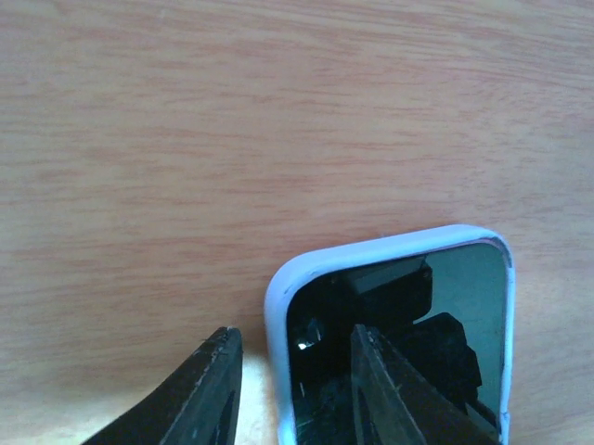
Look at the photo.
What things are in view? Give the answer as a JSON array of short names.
["wooden surface", "dark shiny object with a pale-blue rounded rim", "black gripper"]
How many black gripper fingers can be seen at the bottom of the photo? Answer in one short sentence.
There are two black gripper fingers.
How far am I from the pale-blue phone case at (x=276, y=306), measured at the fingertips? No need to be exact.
15 mm
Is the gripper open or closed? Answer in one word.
Open
